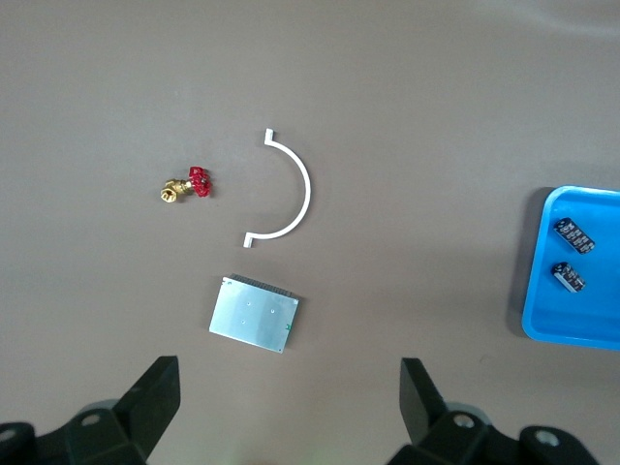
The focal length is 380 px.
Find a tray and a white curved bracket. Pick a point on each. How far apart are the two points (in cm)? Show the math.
Tray: at (582, 319), depth ~ 65.4 cm
White curved bracket: at (269, 142), depth ~ 61.0 cm
Gap across the image ~ 62.0 cm
Depth gap = 65.4 - 61.0 = 4.4 cm
Straight-line distance = sqrt(gap across the image**2 + depth gap**2) = sqrt(62.0**2 + 4.4**2) = 62.2 cm
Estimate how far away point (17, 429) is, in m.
0.099
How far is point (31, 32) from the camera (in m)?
0.612
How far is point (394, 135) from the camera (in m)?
0.624
